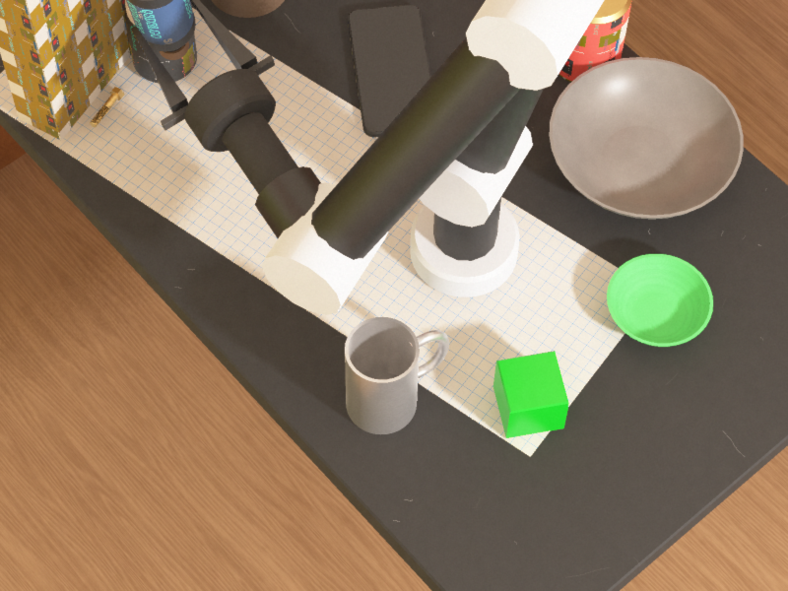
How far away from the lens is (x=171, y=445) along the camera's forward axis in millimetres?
2627

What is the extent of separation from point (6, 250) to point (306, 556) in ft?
2.154

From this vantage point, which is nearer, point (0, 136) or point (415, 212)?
point (415, 212)

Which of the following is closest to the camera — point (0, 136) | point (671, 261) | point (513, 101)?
point (513, 101)

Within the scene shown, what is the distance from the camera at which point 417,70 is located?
1942mm

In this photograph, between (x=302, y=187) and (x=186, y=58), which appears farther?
(x=186, y=58)

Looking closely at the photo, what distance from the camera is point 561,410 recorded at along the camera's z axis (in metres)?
1.714

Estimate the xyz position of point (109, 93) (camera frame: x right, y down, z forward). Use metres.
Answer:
(-0.289, -0.206, 1.926)

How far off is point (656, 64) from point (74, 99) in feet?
1.918

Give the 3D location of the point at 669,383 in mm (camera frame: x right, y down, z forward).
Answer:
(258, 83, 1777)

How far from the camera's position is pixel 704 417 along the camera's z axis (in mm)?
1760

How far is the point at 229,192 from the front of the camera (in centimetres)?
187.5

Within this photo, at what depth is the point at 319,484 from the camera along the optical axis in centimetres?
260.1

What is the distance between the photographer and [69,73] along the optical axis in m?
1.850

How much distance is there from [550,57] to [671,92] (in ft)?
1.625

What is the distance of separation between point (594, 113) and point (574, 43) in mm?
445

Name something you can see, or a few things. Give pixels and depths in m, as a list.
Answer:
- cube (530, 394): 1.707 m
- phone (387, 61): 1.947 m

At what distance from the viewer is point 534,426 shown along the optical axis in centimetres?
173.4
